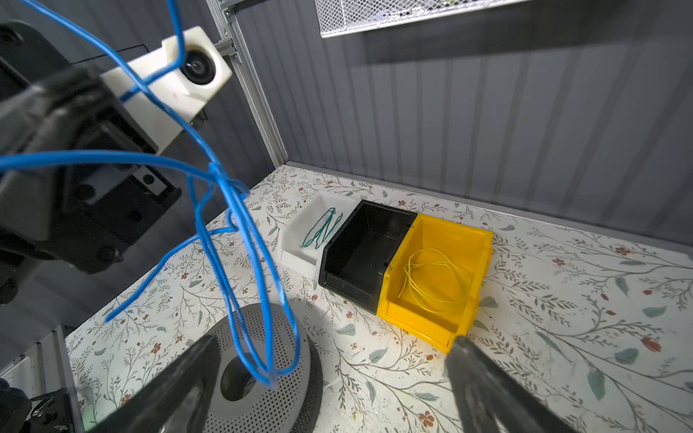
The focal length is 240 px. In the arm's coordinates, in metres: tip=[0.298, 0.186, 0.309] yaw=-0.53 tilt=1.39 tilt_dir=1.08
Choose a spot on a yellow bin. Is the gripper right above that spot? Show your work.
Yellow bin: at (412, 322)
Spot straight below the gripper: below the image
Error right in the image ≈ 0.063 m
Error up in the image ≈ 0.141 m
Image right, in the arm's axes = (cos(yaw), sin(yaw)) = (cos(-0.53), sin(-0.53)) = (0.863, -0.506)
Image up, in the arm's axes = (-sin(yaw), cos(yaw)) = (0.506, 0.863)
Move = error right × image right + error up × image up = 0.063 × (0.863, -0.506) + 0.141 × (0.506, 0.863) = (0.126, 0.090) m
New position = tip + move = (0.298, 0.186) + (0.126, 0.090) = (0.424, 0.276) m
Length of the move = √(0.126² + 0.090²) = 0.155 m
Lined up (within 0.02 m)? 0.155 ≥ 0.02, so no
